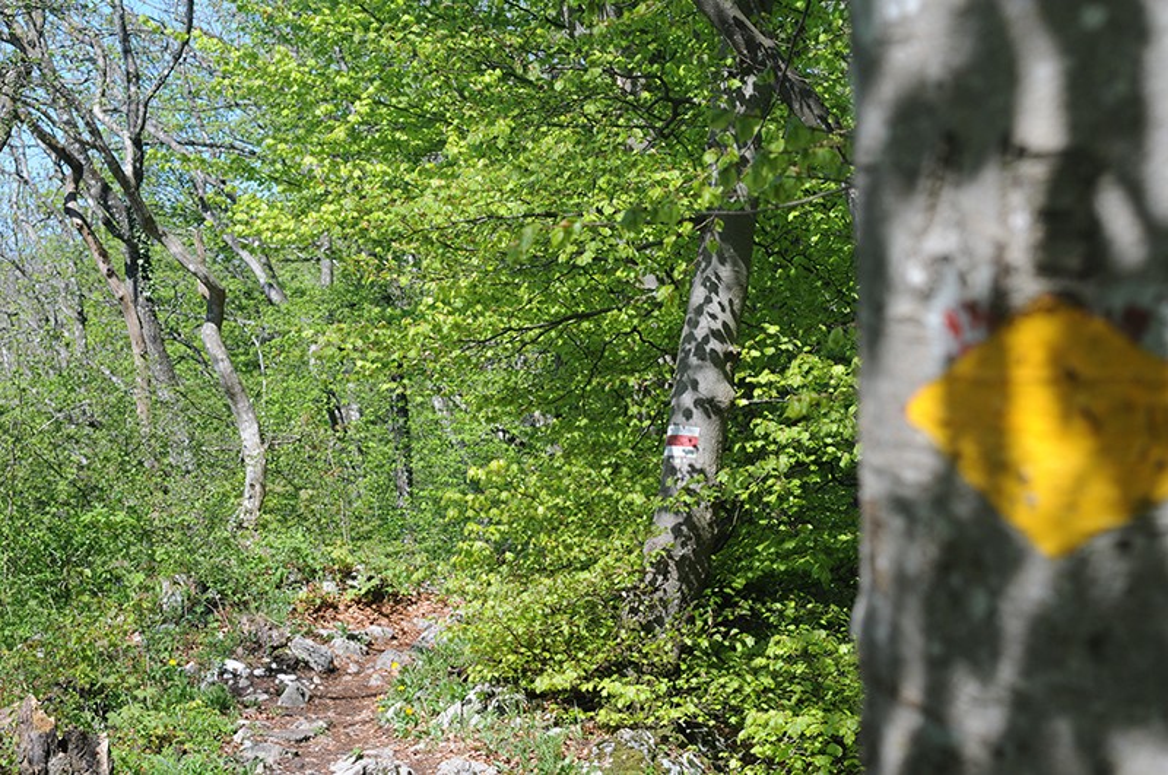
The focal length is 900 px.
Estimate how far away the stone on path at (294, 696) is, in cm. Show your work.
Endpoints: (280, 695), (310, 695)
Actual size ≈ 27.2 cm
Size in pixels = 310 - 280 = 30 px
Distance = focal length · actual size / size in pixels = 900 · 27.2 / 30 = 816.0 cm
